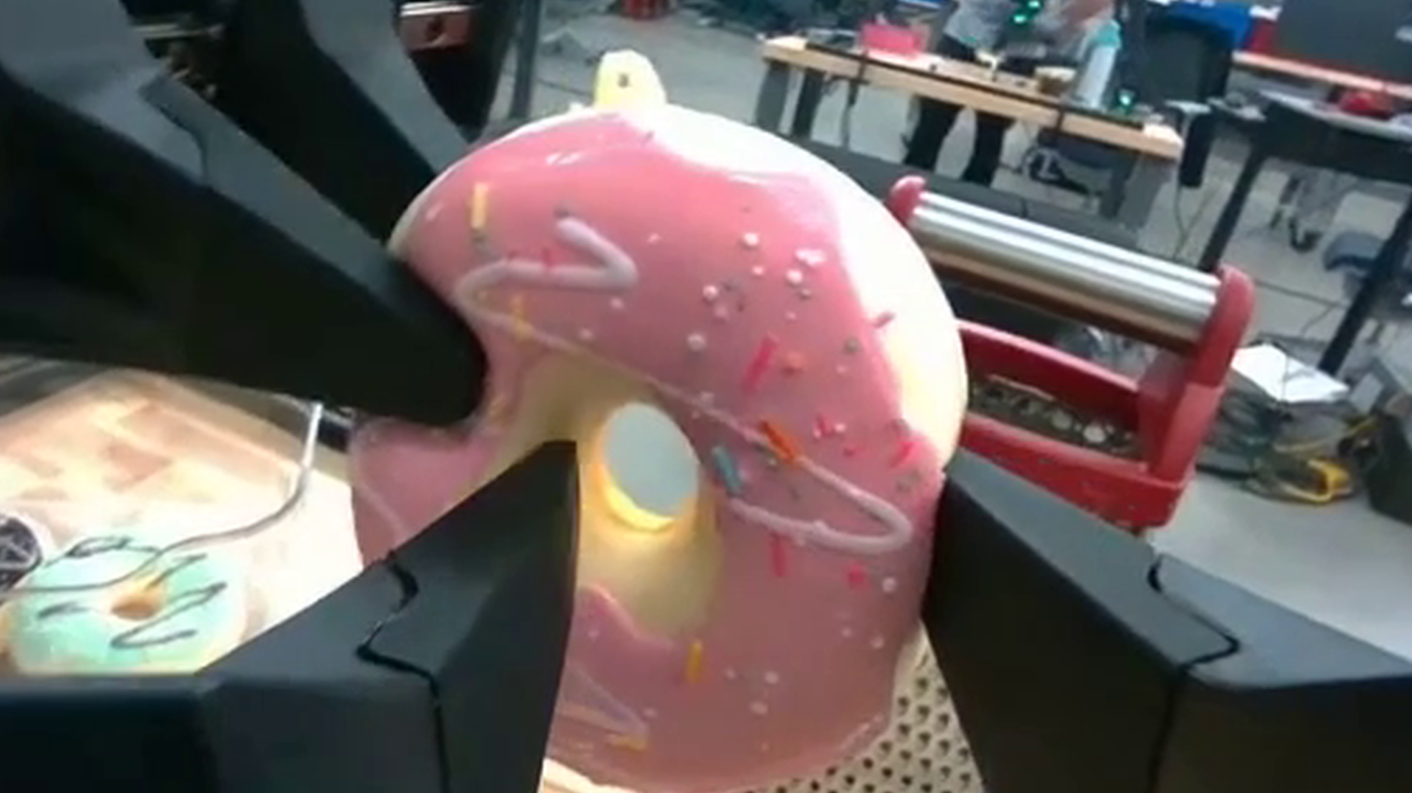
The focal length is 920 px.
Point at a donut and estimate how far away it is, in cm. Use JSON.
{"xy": [673, 271], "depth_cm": 9.1}
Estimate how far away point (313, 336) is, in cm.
10.6
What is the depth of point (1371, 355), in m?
3.33
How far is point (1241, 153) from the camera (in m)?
3.33
